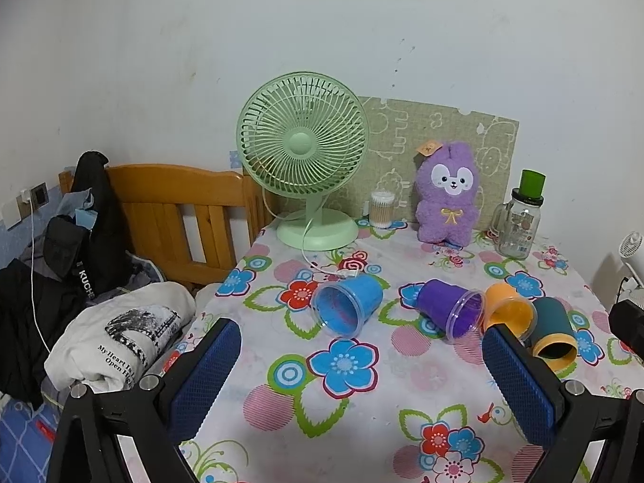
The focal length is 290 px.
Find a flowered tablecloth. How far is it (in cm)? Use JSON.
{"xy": [357, 437], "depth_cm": 24.3}
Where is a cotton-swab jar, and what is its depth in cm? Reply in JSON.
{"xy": [381, 210], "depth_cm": 65.5}
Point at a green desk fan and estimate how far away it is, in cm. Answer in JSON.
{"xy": [305, 157], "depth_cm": 44.1}
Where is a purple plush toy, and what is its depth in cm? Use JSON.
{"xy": [446, 195], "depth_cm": 57.8}
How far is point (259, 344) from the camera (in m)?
0.344
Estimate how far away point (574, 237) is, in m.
0.695
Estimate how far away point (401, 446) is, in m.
0.234
